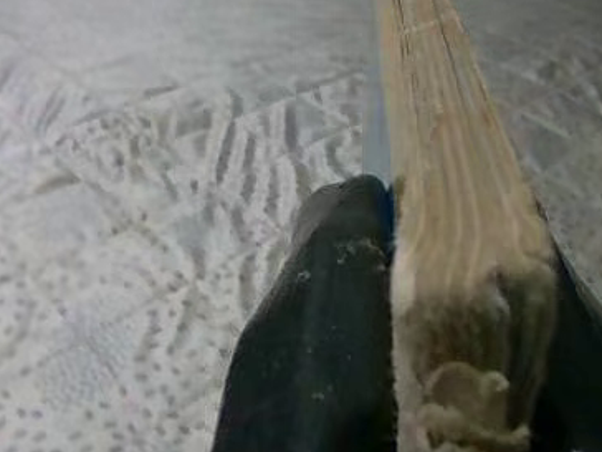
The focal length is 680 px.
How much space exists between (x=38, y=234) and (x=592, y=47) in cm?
80.2

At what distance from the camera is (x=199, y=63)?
88.2 cm

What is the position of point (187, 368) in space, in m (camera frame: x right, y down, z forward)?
(-0.084, 0.106, 0.531)

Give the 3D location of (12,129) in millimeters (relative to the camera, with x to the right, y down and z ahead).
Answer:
(-314, -107, 765)

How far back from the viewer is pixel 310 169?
721 millimetres

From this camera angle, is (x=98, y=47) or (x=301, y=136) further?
(x=98, y=47)

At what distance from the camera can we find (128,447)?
483 millimetres

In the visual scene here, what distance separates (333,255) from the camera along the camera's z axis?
0.241 feet

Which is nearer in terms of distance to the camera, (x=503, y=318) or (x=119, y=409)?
(x=503, y=318)

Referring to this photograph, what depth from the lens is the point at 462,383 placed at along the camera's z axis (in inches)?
2.57

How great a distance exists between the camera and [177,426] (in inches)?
19.52

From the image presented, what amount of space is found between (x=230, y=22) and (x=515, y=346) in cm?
97.2

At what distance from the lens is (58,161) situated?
0.723 meters

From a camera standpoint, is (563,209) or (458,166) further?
(563,209)

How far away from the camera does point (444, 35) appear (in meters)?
0.100

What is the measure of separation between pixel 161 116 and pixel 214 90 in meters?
0.082

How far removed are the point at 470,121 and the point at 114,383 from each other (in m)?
0.487
